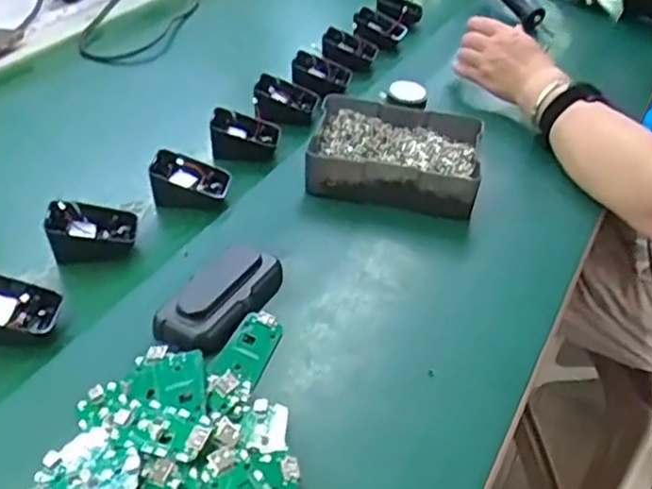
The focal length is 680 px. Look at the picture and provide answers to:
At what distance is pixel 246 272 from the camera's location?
52.8 cm

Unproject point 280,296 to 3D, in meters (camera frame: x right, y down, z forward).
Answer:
(-0.035, 0.040, 0.531)

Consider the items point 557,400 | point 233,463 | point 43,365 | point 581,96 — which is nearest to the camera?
point 233,463

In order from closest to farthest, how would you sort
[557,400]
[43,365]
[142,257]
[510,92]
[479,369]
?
1. [43,365]
2. [479,369]
3. [142,257]
4. [510,92]
5. [557,400]

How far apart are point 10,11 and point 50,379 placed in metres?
0.758

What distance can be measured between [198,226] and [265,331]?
0.519ft

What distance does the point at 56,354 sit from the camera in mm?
500

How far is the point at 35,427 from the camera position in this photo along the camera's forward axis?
17.58 inches

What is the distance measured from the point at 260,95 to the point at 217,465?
0.437 metres

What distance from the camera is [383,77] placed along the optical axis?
89.1 centimetres

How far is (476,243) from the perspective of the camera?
619mm

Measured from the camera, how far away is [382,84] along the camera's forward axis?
882 millimetres

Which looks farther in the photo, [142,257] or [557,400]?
[557,400]

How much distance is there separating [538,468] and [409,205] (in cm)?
71.7

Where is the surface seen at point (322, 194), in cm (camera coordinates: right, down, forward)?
(-0.3, -4.7, 64.3)

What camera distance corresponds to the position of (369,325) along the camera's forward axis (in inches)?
20.83

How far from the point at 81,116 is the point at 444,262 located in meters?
0.471

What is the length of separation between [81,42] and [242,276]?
52.6 cm

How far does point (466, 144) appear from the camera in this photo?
0.673 metres

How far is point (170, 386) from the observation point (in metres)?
0.441

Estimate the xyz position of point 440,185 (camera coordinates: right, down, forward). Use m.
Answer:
(0.102, -0.053, 0.607)

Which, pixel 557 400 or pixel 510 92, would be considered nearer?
pixel 510 92

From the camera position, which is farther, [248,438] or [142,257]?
[142,257]
